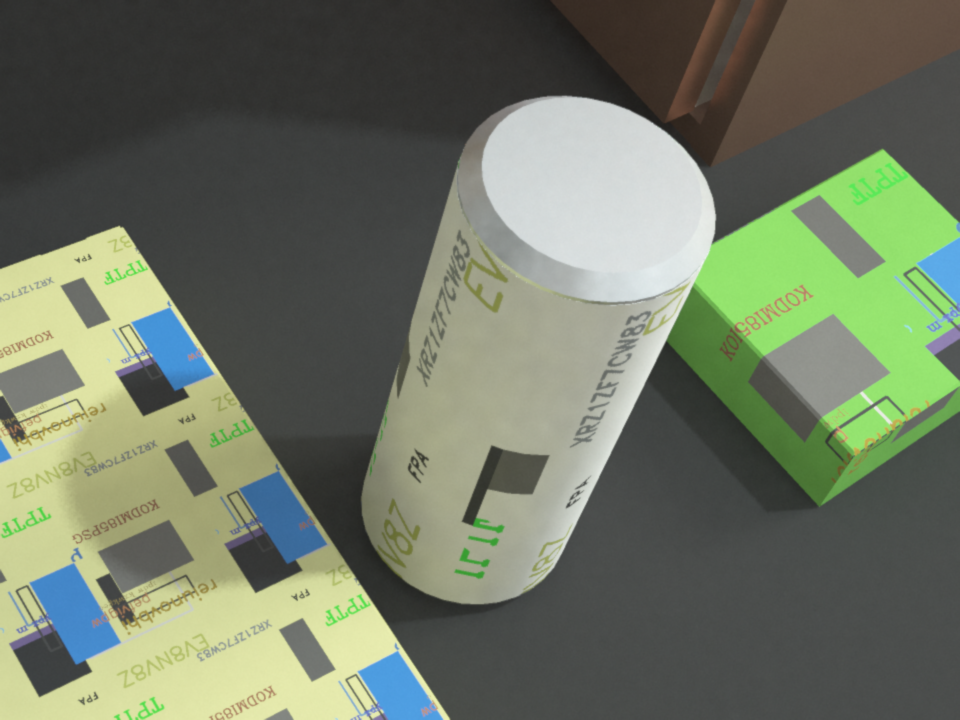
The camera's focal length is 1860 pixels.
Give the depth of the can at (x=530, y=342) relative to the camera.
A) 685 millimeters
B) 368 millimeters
B
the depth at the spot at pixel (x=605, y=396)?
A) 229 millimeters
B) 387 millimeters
B
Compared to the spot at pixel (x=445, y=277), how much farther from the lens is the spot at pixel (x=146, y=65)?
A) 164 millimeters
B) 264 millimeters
A
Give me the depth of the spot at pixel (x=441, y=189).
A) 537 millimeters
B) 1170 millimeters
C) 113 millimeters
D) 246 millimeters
A
